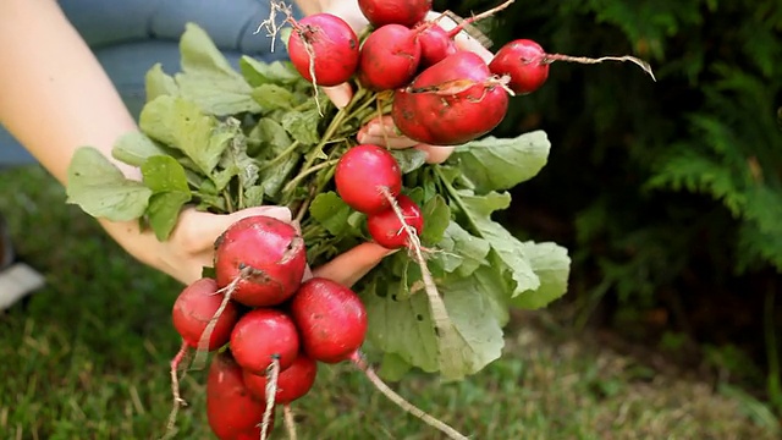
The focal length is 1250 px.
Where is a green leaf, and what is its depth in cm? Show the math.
Position in the image: (418, 325)
Opposite edges: (370, 325), (506, 322)
Apparent size = sqrt((506 - 370)**2 + (325 - 322)**2) = 136 px
Physical size ~ 8.0 cm
Distance from the camera = focal length * physical size / apparent size = 1250 * 8.0 / 136 = 73.5 cm
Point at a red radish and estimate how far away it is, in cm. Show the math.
Position in the image: (538, 64)
Opposite edges: (489, 65), (646, 62)
Apparent size = sqrt((646 - 489)**2 + (65 - 62)**2) = 157 px
Physical size ~ 7.9 cm
Distance from the camera = focal length * physical size / apparent size = 1250 * 7.9 / 157 = 62.9 cm
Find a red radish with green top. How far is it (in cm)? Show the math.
Position in the image: (451, 102)
Opposite edges: (394, 121), (505, 81)
Apparent size = sqrt((505 - 394)**2 + (121 - 81)**2) = 118 px
Physical size ~ 5.6 cm
Distance from the camera = focal length * physical size / apparent size = 1250 * 5.6 / 118 = 59.3 cm
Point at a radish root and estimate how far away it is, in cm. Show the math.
Position in the image: (434, 296)
Opposite edges: (385, 188), (456, 374)
Apparent size = sqrt((456 - 385)**2 + (374 - 188)**2) = 199 px
Physical size ~ 9.9 cm
Distance from the camera = focal length * physical size / apparent size = 1250 * 9.9 / 199 = 62.2 cm
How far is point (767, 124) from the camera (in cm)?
99.2
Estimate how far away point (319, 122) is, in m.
0.700
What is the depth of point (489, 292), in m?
0.758
